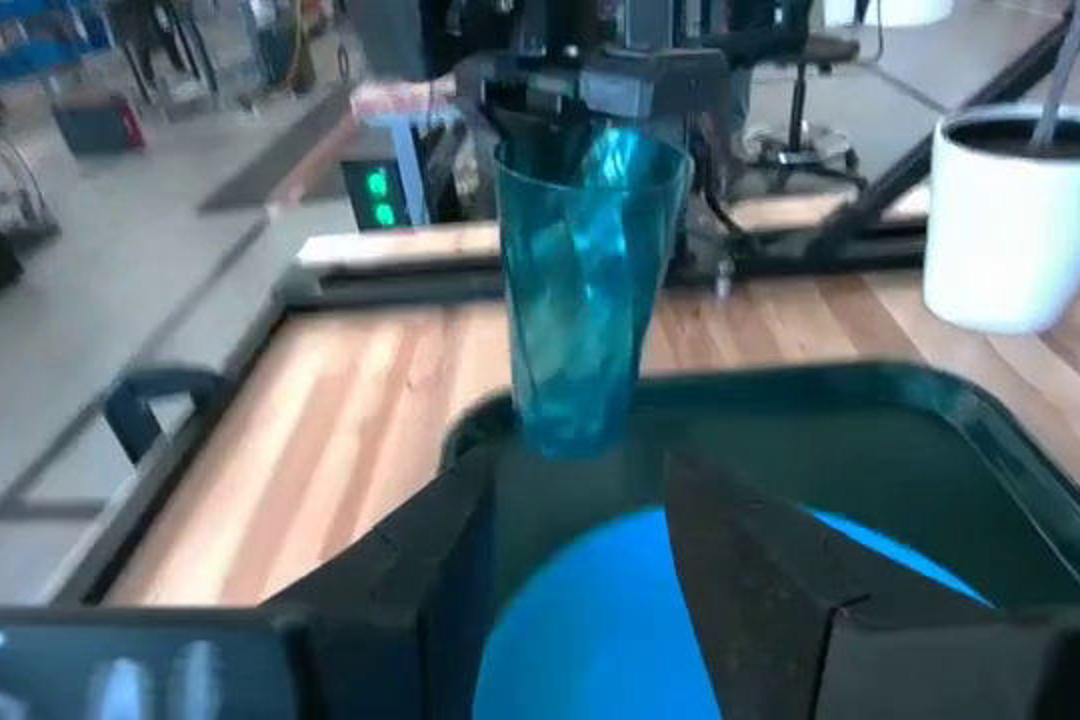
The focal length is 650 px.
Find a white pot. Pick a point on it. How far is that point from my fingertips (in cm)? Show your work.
Where the fingertips would meet: at (590, 479), depth ≈ 11.0 cm
White pot: at (1037, 209), depth ≈ 42.6 cm
Ahead = object depth − fingertip depth = 42.6 − 11.0 = 31.6 cm
Right of the fingertips ≈ 32.7 cm
Down from the fingertips ≈ -12.3 cm
Straight-line distance = √(ahead² + right² + down²) = √(31.6² + 32.7² + (-12.3)²) = 47.1 cm
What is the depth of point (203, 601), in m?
0.378
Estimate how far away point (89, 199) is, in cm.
378.3
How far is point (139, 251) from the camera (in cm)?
306.1
